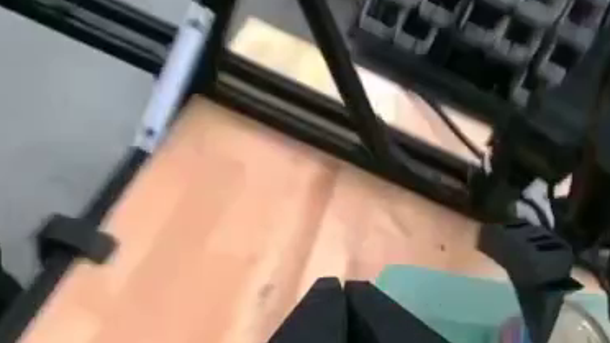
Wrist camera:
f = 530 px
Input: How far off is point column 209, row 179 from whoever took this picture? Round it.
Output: Maybe 53 cm.
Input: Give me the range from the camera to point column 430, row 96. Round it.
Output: Its depth is about 75 cm.
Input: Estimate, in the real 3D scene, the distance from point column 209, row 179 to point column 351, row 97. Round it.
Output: Just about 16 cm.
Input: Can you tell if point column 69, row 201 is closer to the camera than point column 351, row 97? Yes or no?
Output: No.
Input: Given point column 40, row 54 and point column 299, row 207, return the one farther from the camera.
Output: Point column 40, row 54 is further.
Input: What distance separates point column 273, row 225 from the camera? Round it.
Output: Its depth is about 52 cm.
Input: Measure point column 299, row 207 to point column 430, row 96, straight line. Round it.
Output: It's about 30 cm.
